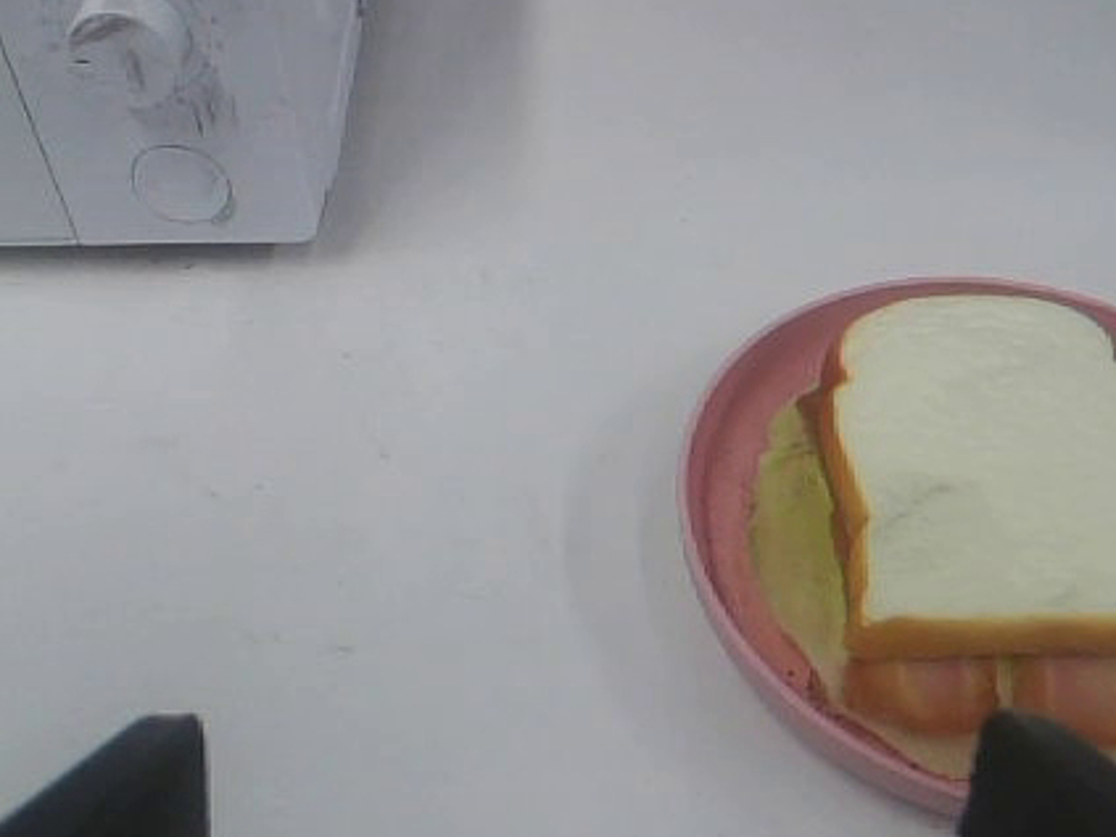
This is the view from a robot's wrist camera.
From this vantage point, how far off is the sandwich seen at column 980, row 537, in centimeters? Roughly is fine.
38 centimeters

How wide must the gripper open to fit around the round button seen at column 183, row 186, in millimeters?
36 millimeters

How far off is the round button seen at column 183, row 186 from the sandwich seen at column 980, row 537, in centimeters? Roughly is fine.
32 centimeters

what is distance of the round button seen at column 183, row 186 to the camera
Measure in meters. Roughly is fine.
0.50 meters

